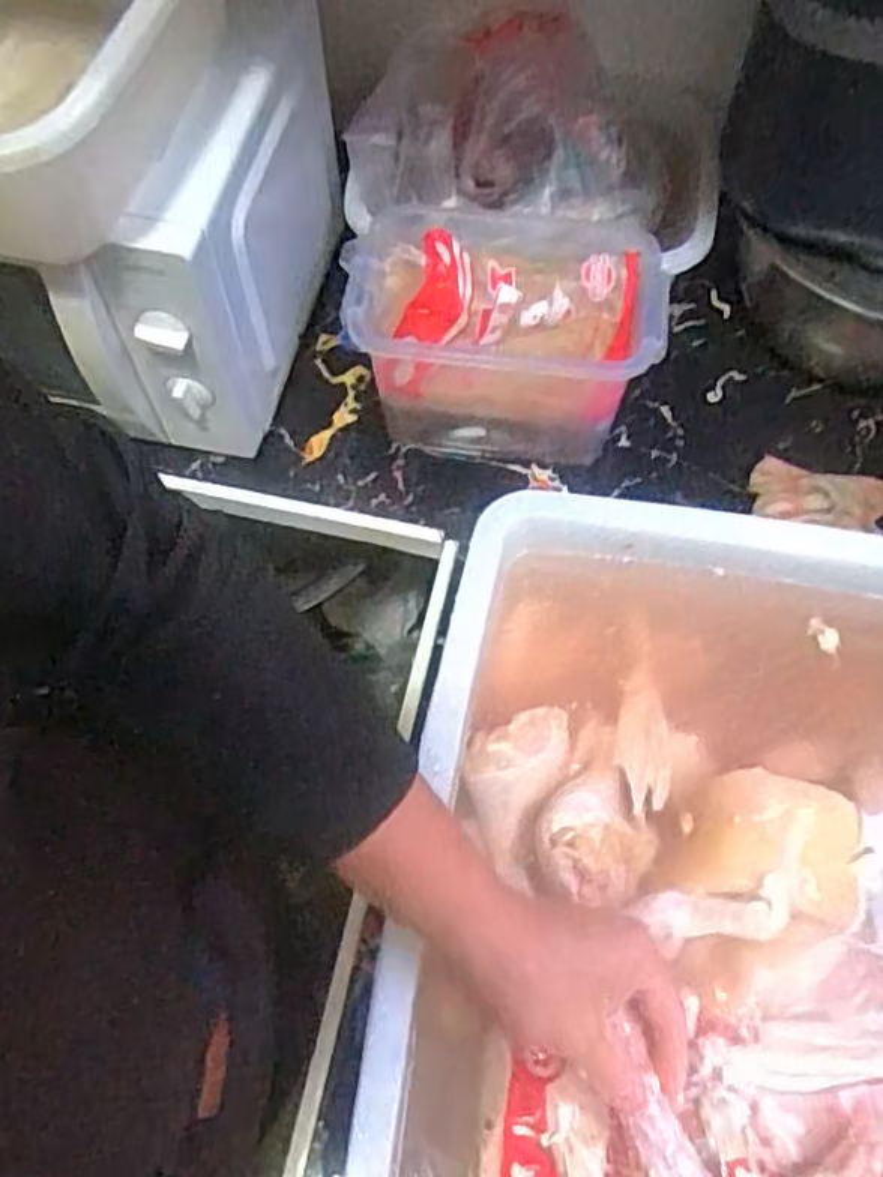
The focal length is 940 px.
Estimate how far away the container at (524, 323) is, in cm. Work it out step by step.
Opposite edges: (342, 329), (669, 329)
True size ≈ 27.3 cm
Size in the image = 669 − 342 = 327 px
Distance from the camera = focal length × true size ÷ size in the image = 940 × 27.3 ÷ 327 = 78.5 cm
